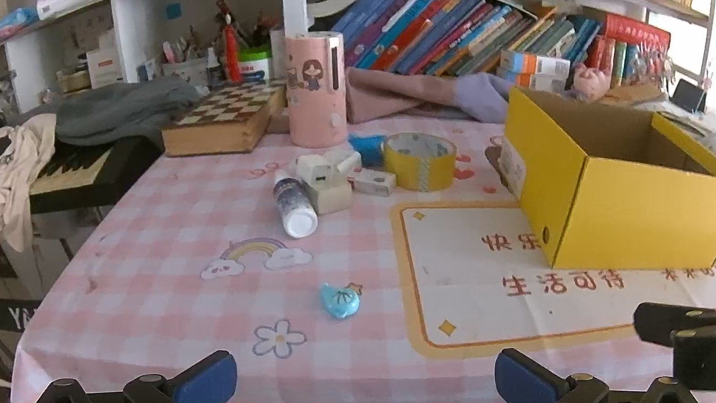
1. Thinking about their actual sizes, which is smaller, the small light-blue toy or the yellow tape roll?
small light-blue toy
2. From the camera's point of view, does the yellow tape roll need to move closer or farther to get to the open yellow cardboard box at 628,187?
closer
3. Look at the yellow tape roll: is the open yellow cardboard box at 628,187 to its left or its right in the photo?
right
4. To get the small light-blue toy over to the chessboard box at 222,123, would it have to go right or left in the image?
left
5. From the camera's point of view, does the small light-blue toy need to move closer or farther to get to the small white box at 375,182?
farther
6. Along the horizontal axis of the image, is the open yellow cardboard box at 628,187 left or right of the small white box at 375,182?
right
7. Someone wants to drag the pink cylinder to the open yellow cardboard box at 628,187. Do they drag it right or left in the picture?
right
